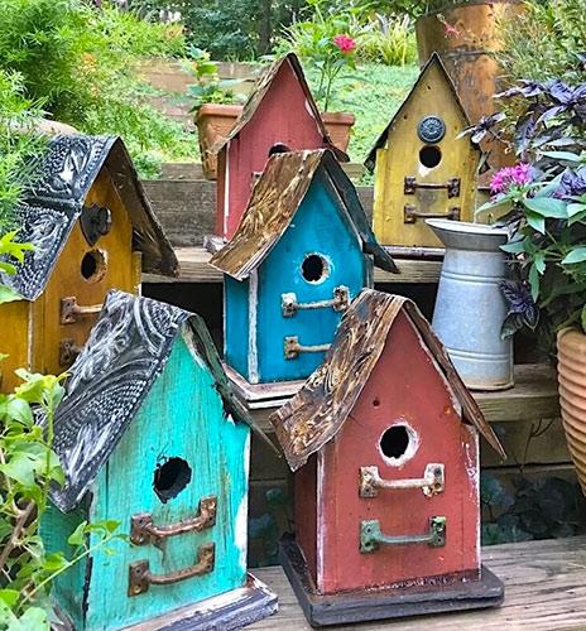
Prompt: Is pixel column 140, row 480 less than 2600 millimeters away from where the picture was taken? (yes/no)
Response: yes

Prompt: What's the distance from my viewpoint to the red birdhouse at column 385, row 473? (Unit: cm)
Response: 175.5 centimeters

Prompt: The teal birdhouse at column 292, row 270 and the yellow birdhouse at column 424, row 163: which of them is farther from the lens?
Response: the yellow birdhouse

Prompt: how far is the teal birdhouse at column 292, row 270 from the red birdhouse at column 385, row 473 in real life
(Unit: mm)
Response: 359 millimeters

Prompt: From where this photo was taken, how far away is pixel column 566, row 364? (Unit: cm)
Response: 196.5 centimeters

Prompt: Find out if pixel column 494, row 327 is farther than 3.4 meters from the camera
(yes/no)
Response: no

